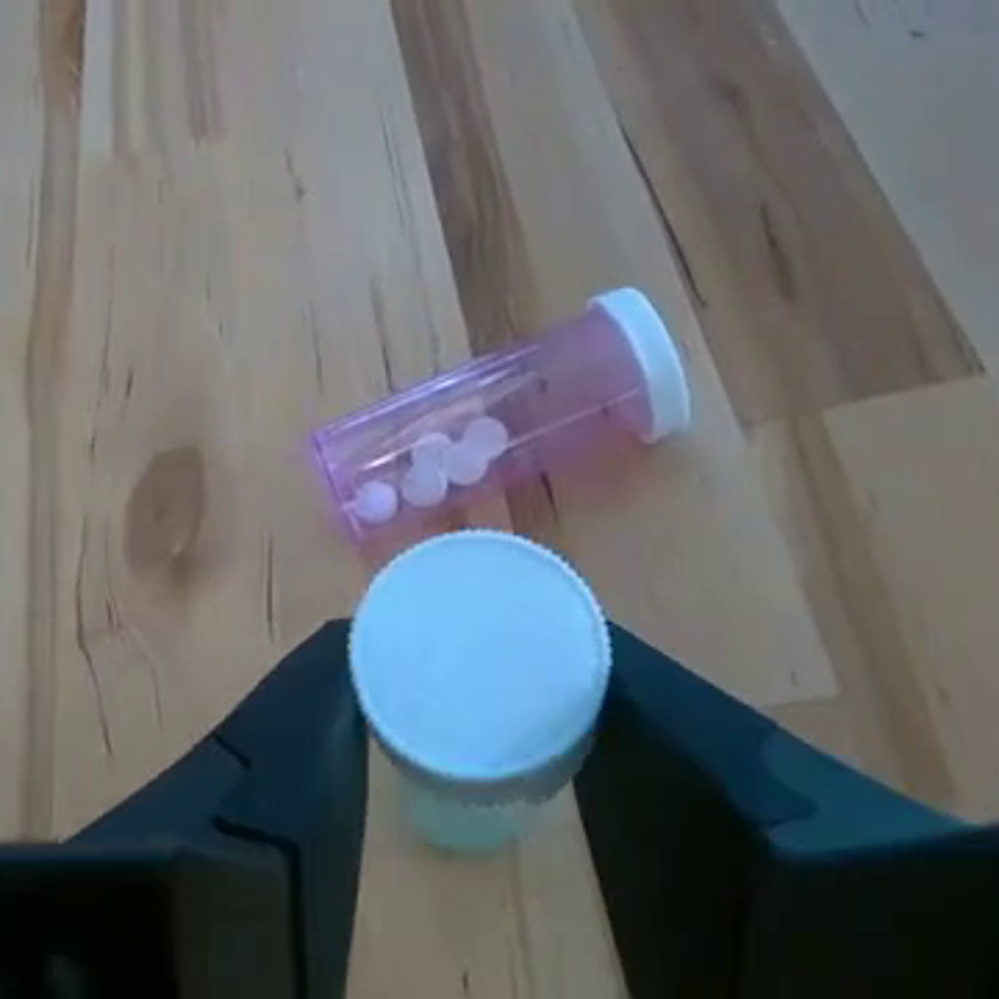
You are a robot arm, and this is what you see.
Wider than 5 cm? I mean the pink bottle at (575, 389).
no

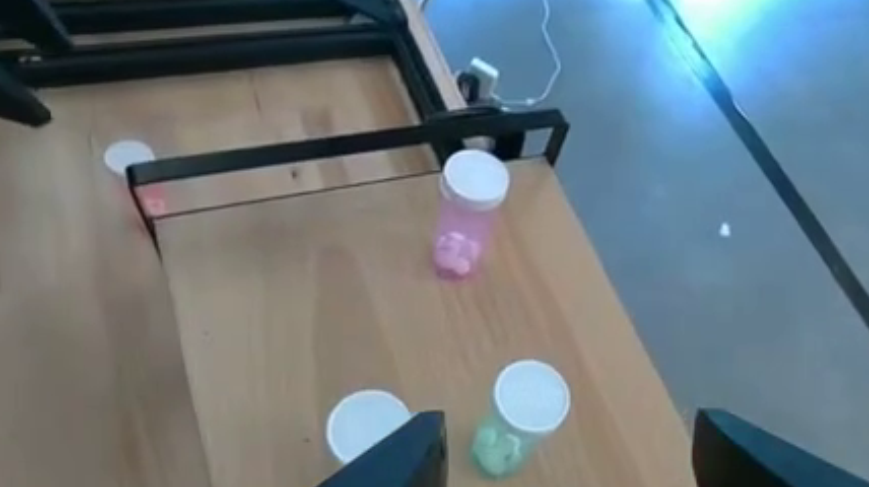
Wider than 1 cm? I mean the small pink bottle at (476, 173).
yes

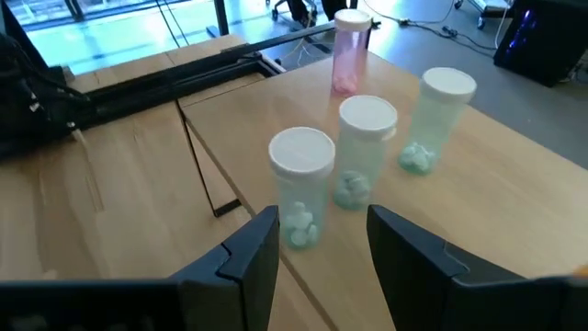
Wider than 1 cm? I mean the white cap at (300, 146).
yes

